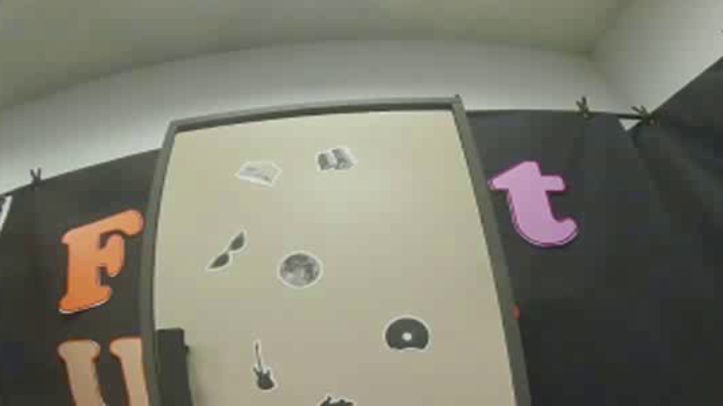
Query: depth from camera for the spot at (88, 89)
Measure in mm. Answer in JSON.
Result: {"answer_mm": 1957}
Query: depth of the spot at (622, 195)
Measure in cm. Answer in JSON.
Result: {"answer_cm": 105.8}
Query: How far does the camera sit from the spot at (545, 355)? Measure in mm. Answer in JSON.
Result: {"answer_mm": 877}
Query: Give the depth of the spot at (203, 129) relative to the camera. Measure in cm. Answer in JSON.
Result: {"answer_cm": 53.4}
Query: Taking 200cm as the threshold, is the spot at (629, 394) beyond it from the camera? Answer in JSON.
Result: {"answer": false}
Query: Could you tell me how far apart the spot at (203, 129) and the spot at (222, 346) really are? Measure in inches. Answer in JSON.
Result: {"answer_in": 12.1}
